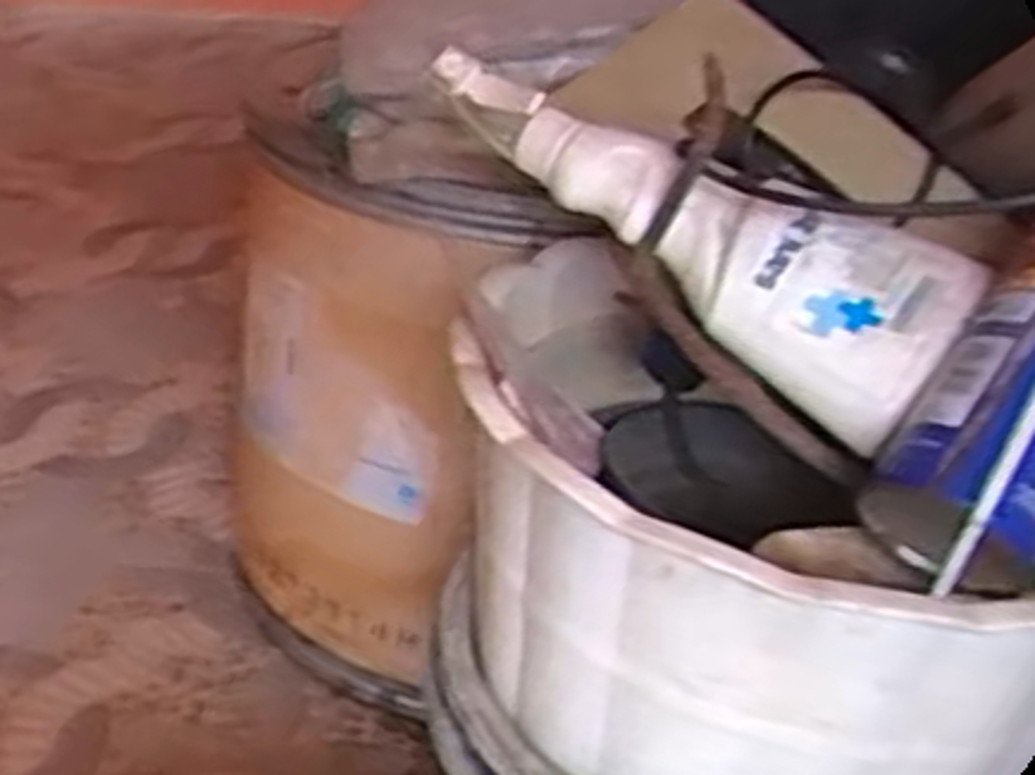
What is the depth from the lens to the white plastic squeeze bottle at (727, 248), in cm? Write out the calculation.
Edge pixels: (442, 50), (922, 384)
True span across the line of sight ≈ 25.1 cm
Span in the image = √((922 - 442)² + (384 - 50)²) = 585 px
Focal length ≈ 1480 px
Depth = focal length × true span / span in the image = 1480 × 25.1 / 585 = 63.5 cm
